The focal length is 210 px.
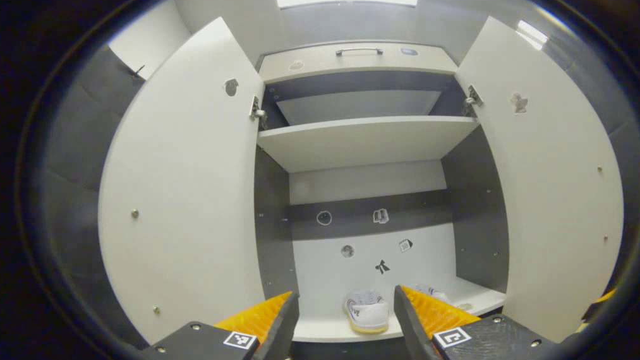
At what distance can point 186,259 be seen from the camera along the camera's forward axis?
176 mm

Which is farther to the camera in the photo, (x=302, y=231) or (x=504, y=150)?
(x=302, y=231)

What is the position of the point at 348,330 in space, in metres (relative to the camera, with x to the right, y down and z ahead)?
(0.046, 0.348, 0.302)

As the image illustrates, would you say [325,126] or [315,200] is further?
[315,200]

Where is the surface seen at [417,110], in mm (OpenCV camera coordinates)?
(323, -272, 592)

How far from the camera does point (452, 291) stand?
14.75 inches

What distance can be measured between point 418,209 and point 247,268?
0.512m

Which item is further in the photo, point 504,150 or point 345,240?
point 345,240

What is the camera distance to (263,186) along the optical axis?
44.9cm

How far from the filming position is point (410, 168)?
608mm

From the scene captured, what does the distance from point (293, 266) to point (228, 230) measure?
1.181 ft

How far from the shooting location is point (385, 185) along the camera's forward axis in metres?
0.605

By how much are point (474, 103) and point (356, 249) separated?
55.7cm

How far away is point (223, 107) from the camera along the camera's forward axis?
0.937ft

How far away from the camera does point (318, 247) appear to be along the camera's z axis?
22.87 inches

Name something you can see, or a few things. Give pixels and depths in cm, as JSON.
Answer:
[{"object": "stickers", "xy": [381, 215], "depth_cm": 58.1}, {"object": "open cabinet", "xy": [358, 62], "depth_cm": 42.5}]

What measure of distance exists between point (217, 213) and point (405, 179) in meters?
0.542

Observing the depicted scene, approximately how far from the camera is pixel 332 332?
30.0cm
